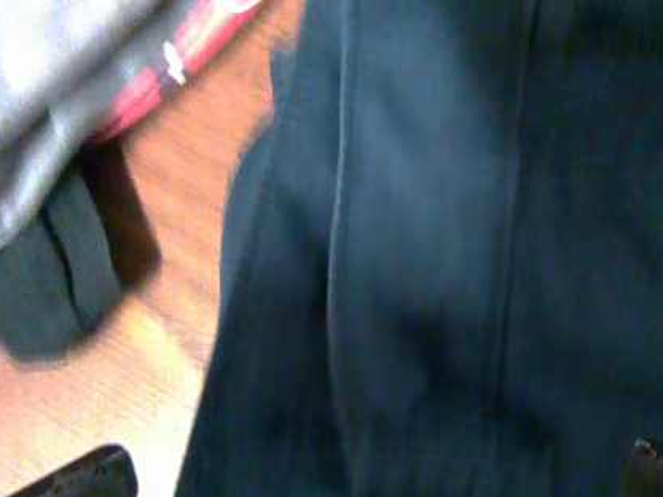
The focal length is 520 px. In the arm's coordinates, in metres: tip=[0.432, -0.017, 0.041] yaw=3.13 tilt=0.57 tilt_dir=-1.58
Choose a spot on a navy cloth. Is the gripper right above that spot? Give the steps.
Navy cloth: pixel (555, 231)
Going straight down, the gripper lands at: (377, 426)
Offset right in the picture ~ 0.052 m
Offset up in the picture ~ 0.058 m
Picture right, in the arm's axes = (cos(yaw), sin(yaw)) = (cos(3.13), sin(3.13)) = (-1.000, 0.012)
Picture up, in the arm's axes = (-sin(yaw), cos(yaw)) = (-0.012, -1.000)
Move = offset right * picture right + offset up * picture up = 0.052 * (-1.000, 0.012) + 0.058 * (-0.012, -1.000) = (-0.053, -0.057) m
New position = tip + move = (0.432, -0.017) + (-0.053, -0.057) = (0.379, -0.074) m
Length of the move = sqrt((-0.053)**2 + (-0.057)**2) = 0.078 m
Lined up (within 0.02 m)? 0.078 >= 0.02, so no
